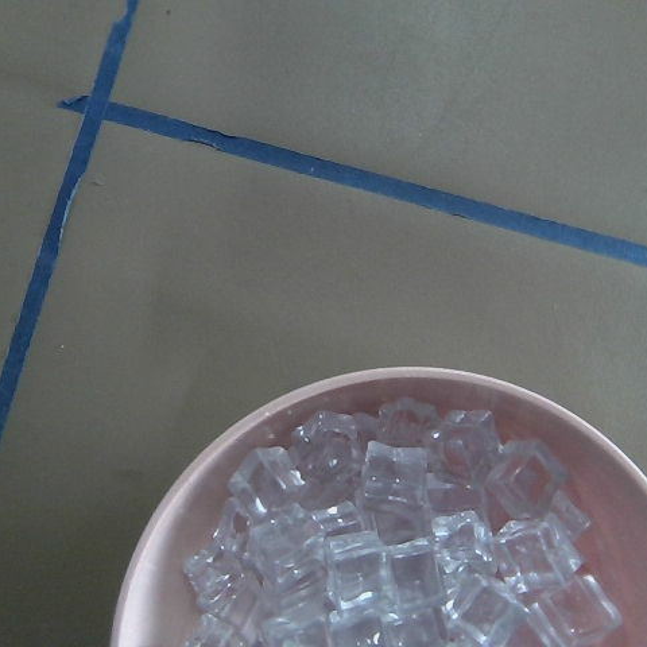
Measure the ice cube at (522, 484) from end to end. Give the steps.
True span: about 3.0 cm
Edges: (507, 511), (545, 445)
Apparent span = sqrt((545 - 507)^2 + (511 - 445)^2) = 76 px
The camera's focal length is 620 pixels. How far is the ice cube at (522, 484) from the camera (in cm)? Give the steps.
Depth = focal length * true span / apparent span = 620 * 3.0 / 76 = 24.5 cm
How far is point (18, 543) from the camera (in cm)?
30.4
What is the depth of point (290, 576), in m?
0.248
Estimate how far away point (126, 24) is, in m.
0.320
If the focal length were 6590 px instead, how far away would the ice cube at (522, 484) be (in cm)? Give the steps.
Depth = focal length * true span / apparent span = 6590 * 3.0 / 76 = 260.1 cm
